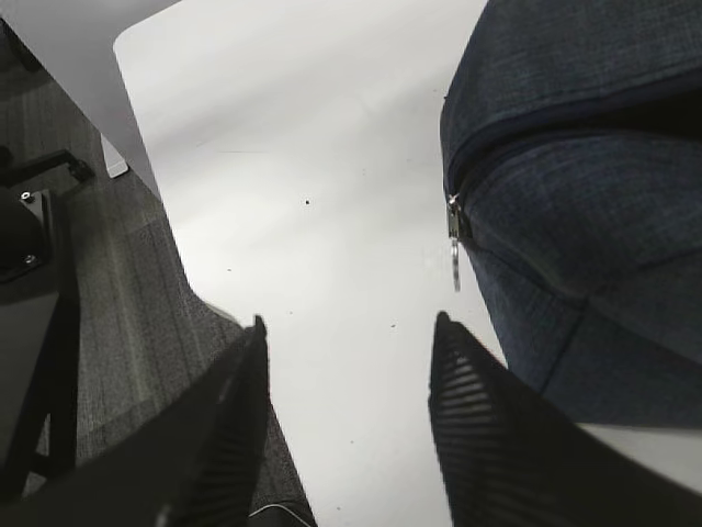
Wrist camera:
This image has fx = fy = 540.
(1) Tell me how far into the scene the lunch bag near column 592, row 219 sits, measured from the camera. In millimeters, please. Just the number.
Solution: 153
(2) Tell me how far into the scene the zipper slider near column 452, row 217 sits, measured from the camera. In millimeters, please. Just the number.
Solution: 219
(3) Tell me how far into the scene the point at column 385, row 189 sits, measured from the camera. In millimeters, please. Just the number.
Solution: 396
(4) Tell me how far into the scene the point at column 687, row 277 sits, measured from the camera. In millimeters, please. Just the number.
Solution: 145
